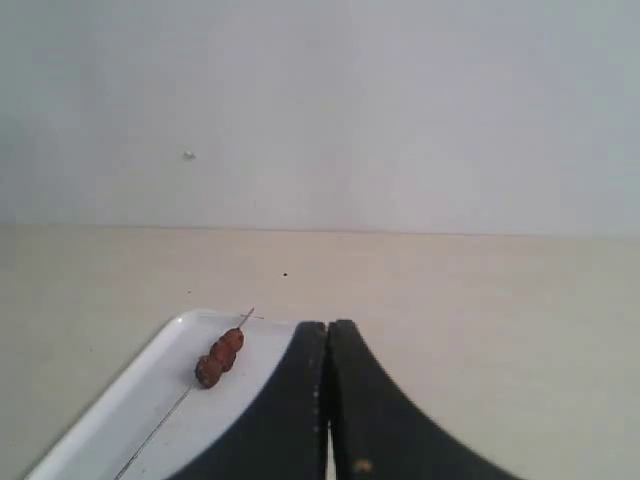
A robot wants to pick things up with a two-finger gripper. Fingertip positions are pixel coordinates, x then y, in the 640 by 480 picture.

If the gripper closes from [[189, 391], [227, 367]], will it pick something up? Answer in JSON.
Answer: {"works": false, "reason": "finger_hits_object"}

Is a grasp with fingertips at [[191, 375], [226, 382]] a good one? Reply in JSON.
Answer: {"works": true}

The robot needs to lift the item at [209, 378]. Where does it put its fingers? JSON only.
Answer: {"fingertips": [[200, 351], [251, 367]]}

